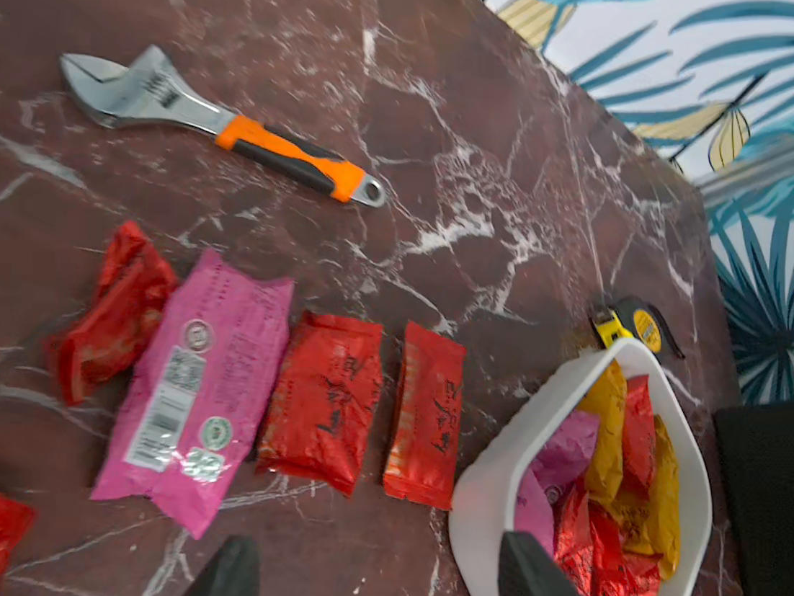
Q1. Would it be wrong to say the yellow tea bag located at (x=602, y=401) is in the left half of the picture?
A1. Yes

Q2. Suppose the gripper grabbed at its current spot and missed the pink sachet located at (x=189, y=416); from the camera's view, was the pink sachet located at (x=189, y=416) to the left or right of the miss?
A2. Left

Q3. From the wrist camera's view, which side of the pink sachet located at (x=189, y=416) faces toward the gripper: right or left?
A3. Right

